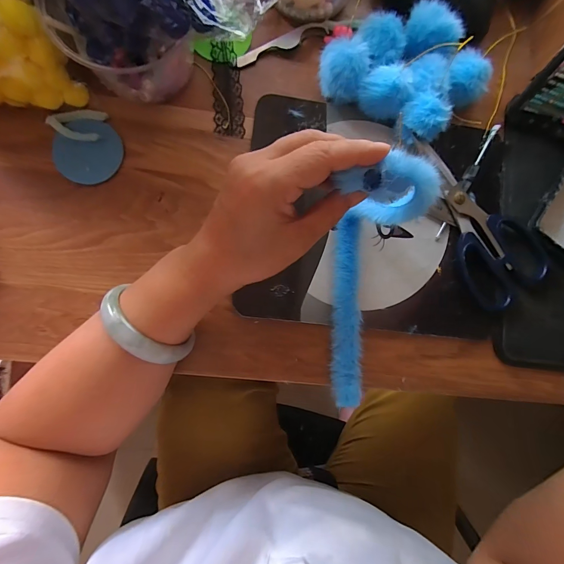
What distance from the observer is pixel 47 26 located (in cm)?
23.6

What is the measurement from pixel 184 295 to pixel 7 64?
21.8cm

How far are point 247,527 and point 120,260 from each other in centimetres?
23.7

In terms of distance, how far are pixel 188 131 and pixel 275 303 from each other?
176 mm

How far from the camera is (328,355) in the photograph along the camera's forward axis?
28.7cm

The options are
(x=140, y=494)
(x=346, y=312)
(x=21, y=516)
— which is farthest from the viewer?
(x=140, y=494)

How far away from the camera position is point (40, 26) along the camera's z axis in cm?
23.3

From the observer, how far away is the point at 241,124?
0.995 ft

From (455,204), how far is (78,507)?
38.8 centimetres

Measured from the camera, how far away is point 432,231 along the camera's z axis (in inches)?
12.10

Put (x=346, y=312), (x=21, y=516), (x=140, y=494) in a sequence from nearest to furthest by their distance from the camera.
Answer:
(x=21, y=516), (x=346, y=312), (x=140, y=494)

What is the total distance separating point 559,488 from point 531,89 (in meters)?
0.36

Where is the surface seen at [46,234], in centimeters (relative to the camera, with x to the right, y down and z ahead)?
(-19.9, -4.0, 27.8)

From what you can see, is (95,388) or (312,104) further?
(312,104)

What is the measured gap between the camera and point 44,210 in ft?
0.93

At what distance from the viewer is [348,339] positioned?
0.917 ft

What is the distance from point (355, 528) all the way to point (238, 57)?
16.20 inches

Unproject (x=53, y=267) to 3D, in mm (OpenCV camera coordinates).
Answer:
(-191, -12, 276)

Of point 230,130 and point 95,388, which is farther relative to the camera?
point 230,130

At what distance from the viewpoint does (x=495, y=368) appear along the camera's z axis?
302 mm

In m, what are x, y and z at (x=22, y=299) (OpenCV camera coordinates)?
(-0.216, 0.015, 0.274)

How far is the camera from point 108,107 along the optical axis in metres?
0.29

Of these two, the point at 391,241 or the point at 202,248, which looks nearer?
the point at 202,248
